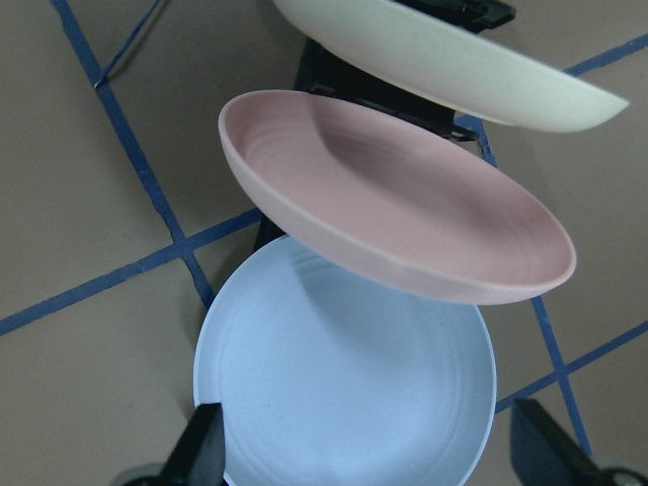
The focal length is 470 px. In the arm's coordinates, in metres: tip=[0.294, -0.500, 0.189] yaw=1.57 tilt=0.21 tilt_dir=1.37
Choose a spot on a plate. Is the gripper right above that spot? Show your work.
Plate: pixel (349, 380)
Going straight down, the gripper lands at: (293, 291)
Error right in the image ≈ 0.039 m
Error up in the image ≈ -0.068 m
Image right, in the arm's axes = (cos(yaw), sin(yaw)) = (cos(1.57), sin(1.57)) = (0.001, 1.000)
Image up, in the arm's axes = (-sin(yaw), cos(yaw)) = (-1.000, 0.001)
Move = error right × image right + error up × image up = 0.039 × (0.001, 1.000) + (-0.068) × (-1.000, 0.001) = (0.068, 0.039) m
Goal = tip + move = (0.294, -0.500) + (0.068, 0.039) = (0.362, -0.461) m
Distance to move = √(0.068² + 0.039²) = 0.078 m
Lined up (within 0.02 m)? 0.078 ≥ 0.02, so no
